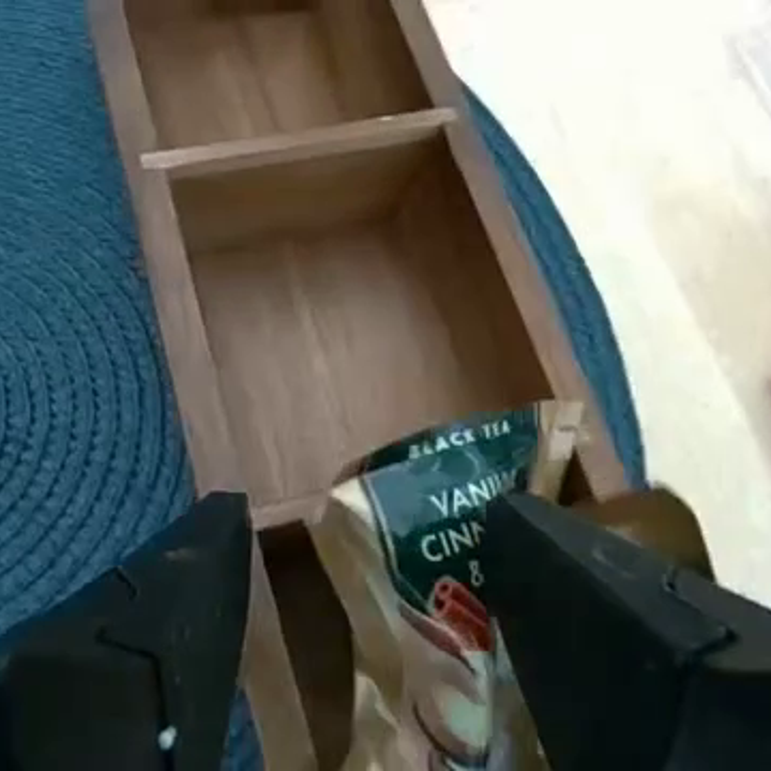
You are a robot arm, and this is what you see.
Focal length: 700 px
**Question:** If you want to line up with the pale sachet near (455, 562), is it a left or a right move?
Options: right | left
**Answer:** right

**Question:** How far up or down in the gripper frame must the TCP shift to be aligned with the pale sachet near (455, 562)?
**Answer:** Down 0.3 inches.

**Question:** Where along the depth axis is the pale sachet near (455, 562), counting from the camera?
Options: 6.1 inches | 12.3 inches | 4.3 inches | 8.7 inches
**Answer:** 4.3 inches

